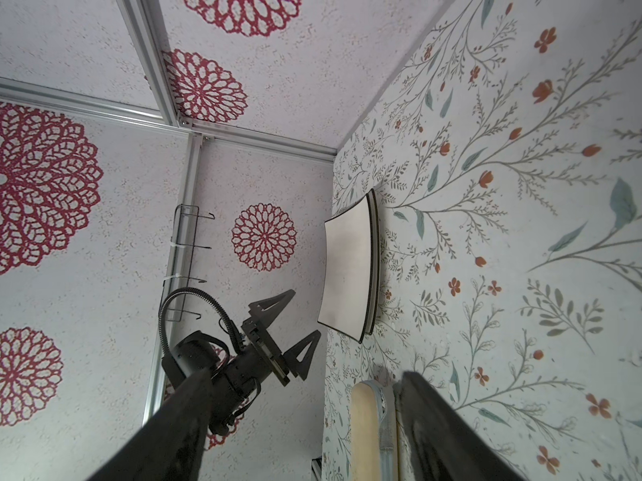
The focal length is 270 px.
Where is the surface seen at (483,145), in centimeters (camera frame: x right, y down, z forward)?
(16.0, -8.9, 27.4)

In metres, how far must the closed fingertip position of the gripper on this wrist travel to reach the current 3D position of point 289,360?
0.401

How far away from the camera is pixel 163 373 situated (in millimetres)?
565

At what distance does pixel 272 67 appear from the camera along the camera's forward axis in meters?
0.500

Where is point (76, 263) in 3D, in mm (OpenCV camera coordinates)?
(-533, 47, 556)

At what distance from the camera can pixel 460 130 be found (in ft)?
0.999

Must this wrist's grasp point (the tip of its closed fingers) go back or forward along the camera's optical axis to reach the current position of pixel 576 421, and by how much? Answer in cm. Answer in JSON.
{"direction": "forward", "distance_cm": 9.1}

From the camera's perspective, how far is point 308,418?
0.660 m

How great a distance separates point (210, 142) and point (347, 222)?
432 millimetres

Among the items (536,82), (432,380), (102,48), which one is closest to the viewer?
(536,82)

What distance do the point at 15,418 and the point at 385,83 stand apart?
92.6 centimetres

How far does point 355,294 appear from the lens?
474mm

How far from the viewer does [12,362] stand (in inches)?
19.69

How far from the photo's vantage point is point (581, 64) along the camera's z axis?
0.201m

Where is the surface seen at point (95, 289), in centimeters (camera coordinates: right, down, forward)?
(-49.3, 10.0, 56.0)

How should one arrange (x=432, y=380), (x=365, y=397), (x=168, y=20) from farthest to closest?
1. (x=168, y=20)
2. (x=365, y=397)
3. (x=432, y=380)

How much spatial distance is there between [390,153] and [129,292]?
60.7cm

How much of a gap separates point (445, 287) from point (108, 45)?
66.0 centimetres

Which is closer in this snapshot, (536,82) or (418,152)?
(536,82)

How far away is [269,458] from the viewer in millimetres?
620

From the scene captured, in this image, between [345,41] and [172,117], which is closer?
[345,41]

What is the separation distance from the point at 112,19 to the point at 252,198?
408mm

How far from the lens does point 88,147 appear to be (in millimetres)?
595

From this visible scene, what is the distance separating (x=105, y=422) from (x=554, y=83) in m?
0.840

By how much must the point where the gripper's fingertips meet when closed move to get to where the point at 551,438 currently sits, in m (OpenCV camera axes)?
(0.165, 0.080, 0.103)

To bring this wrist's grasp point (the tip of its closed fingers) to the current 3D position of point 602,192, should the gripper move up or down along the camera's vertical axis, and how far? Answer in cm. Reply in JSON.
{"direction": "up", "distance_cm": 7.8}

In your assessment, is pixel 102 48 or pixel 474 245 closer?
pixel 474 245
